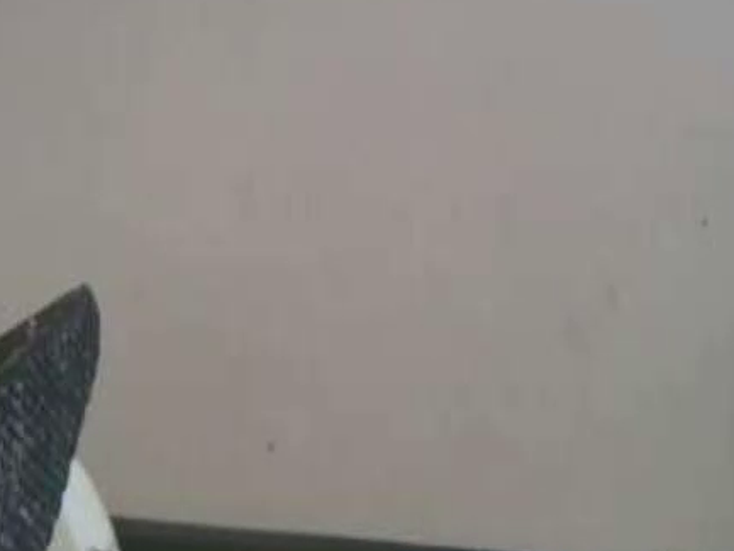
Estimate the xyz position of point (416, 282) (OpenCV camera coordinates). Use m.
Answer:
(0.029, 0.003, 0.490)

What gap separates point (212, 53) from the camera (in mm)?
438

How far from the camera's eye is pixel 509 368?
513 mm

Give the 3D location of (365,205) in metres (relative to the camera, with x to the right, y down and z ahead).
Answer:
(-0.001, -0.030, 0.471)

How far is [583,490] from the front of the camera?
21.60 inches

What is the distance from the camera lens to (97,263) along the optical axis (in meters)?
0.488

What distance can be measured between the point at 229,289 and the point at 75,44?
0.134m

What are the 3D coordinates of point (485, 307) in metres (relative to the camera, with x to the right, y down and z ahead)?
(0.072, 0.014, 0.496)

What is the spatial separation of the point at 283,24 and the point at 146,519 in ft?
0.920

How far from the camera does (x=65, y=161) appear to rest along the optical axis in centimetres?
46.3

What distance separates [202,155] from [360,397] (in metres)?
0.152

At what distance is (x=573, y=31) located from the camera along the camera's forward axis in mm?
431

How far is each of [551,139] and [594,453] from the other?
172 mm

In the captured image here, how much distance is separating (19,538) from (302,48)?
35.7cm

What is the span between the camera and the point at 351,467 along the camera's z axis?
544mm

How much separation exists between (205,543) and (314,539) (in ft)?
0.243

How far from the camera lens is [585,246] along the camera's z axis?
0.480 metres

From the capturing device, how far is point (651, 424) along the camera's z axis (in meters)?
0.527
